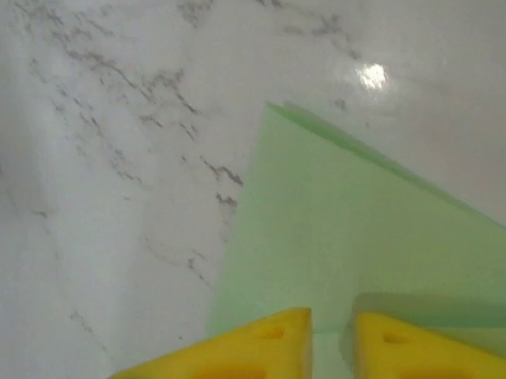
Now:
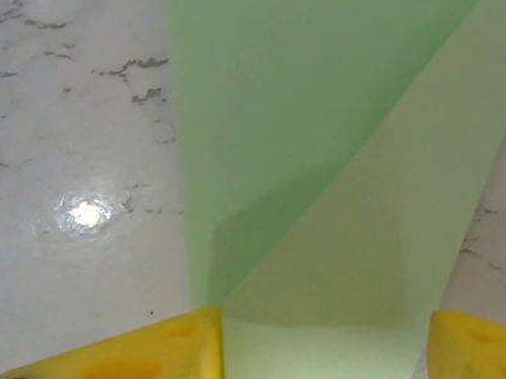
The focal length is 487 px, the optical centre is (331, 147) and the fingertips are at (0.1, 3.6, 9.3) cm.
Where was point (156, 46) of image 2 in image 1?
[243, 168]
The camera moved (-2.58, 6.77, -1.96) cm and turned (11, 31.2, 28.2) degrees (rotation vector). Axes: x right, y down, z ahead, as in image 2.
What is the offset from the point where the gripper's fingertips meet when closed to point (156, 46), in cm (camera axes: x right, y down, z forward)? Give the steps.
Match in image 1: (243, 168)
Lens distortion: small
Without the rotation = (243, 168) rotated by (-11, -31.2, -28.2) degrees = (-38, 417)
Disparity in y = 417 − 46 = 371 px
Pixels from centre = 417 − 147 = 270 px
Depth = (focal length × move down − pixels from centre × move ahead) ÷ disparity = (487 × 6.77 − 270 × (-1.96)) ÷ 371 = (3296.99 − (-529.2)) ÷ 371 = 3826.19 ÷ 371 = 10.3 cm
Right of the camera = (x − centre x) × depth ÷ focal length = (156 − 331) × 10.3 ÷ 487 = -3.7 cm
Down from the camera = (y − centre y) × depth ÷ focal length = (46 − 147) × 10.3 ÷ 487 = -2.1 cm
From the fingertips = (right, down, depth) − fingertips = (-3.7, -2.1, 10.3) − (0.1, 3.6, 9.3) = (-3.8, -5.7, 1.0) cm
Between the fingers? no
